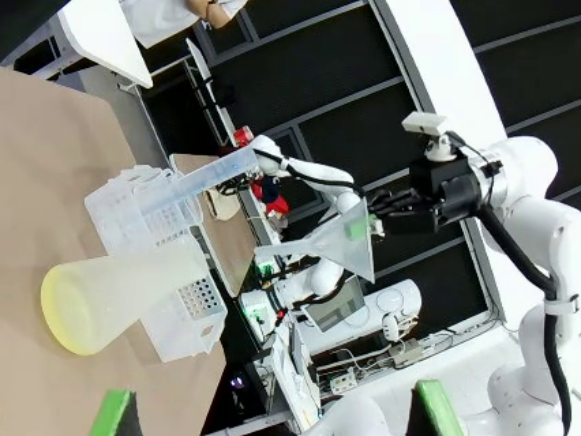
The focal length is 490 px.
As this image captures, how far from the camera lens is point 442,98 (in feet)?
12.296

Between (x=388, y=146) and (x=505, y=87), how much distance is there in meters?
1.139

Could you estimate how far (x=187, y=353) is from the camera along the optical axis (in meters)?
0.675

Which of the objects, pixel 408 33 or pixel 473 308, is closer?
pixel 408 33

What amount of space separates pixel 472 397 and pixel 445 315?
98.6 centimetres

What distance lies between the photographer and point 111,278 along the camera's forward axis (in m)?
0.461

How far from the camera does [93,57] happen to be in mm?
1002

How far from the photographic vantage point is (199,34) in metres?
3.937

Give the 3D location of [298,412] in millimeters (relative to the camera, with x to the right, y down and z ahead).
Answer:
(34, 805, 1941)

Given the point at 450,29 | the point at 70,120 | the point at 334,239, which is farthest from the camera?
the point at 450,29

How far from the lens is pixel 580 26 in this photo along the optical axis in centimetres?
366.2

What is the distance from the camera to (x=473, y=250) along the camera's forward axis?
160.99 inches

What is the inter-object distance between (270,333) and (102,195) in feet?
5.067

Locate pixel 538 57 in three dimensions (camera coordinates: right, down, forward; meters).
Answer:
(2.117, -1.410, 3.740)

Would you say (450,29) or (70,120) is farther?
(450,29)

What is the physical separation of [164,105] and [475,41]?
2.730 meters

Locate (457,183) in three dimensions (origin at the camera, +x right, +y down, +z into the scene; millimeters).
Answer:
(209, -46, 594)

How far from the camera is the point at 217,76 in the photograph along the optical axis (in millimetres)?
4012

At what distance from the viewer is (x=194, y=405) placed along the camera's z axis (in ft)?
2.353

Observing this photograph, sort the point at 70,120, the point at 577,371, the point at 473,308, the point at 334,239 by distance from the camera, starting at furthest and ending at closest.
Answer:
the point at 473,308
the point at 577,371
the point at 70,120
the point at 334,239

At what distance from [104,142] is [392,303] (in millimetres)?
2836

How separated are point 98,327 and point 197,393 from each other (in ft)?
1.132

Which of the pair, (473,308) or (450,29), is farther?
(473,308)
